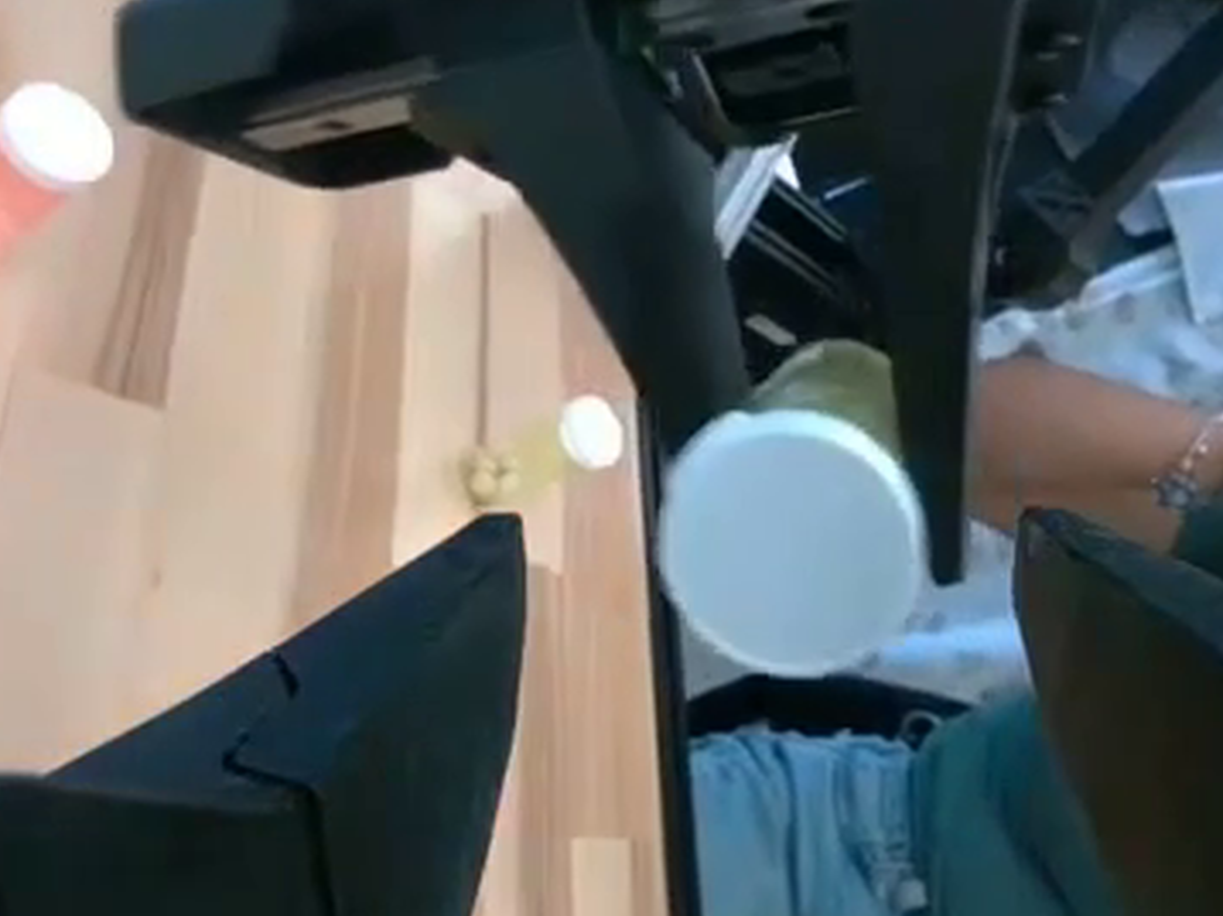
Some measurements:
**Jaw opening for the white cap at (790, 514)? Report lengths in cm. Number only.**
2.7

